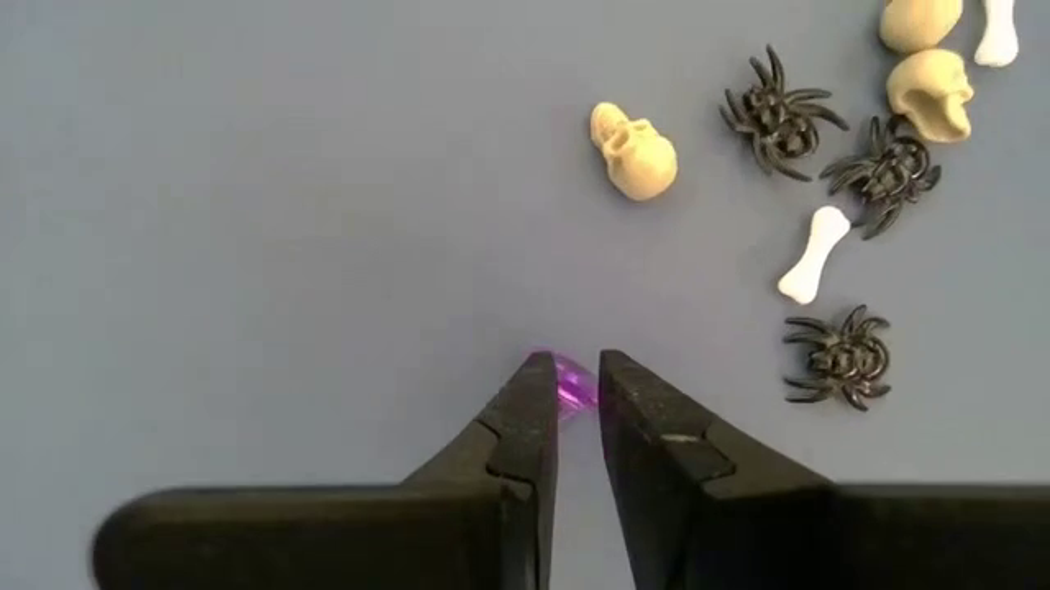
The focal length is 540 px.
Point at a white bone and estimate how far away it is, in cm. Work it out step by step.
Position in the image: (829, 226)
Edges: (792, 297), (838, 210)
Apparent size = sqrt((838 - 792)^2 + (297 - 210)^2) = 98 px
Real size ≈ 2.5 cm
Depth = focal length * real size / apparent size = 540 * 2.5 / 98 = 13.8 cm
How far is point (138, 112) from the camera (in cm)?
12.0
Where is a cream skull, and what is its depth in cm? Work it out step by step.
Position in the image: (640, 156)
Edges: (593, 114), (666, 188)
Apparent size = sqrt((666 - 593)^2 + (188 - 114)^2) = 104 px
Real size ≈ 2.5 cm
Depth = focal length * real size / apparent size = 540 * 2.5 / 104 = 13.0 cm
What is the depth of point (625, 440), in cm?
8.6
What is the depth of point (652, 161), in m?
0.121
